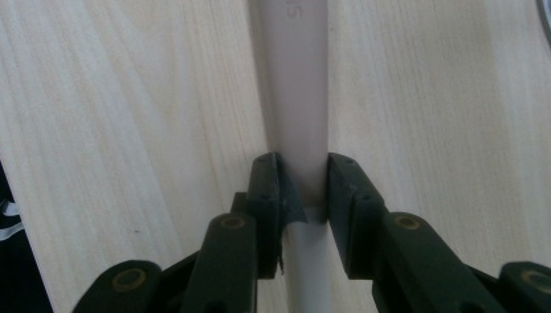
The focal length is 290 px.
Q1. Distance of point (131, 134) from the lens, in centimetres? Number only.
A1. 10.7

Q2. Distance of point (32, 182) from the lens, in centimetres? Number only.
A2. 10.6

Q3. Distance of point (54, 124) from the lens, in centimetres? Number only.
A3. 10.4

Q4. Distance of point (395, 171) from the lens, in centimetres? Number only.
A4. 11.6

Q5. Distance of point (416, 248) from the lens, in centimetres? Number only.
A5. 6.0

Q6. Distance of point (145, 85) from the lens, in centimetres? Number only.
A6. 10.5

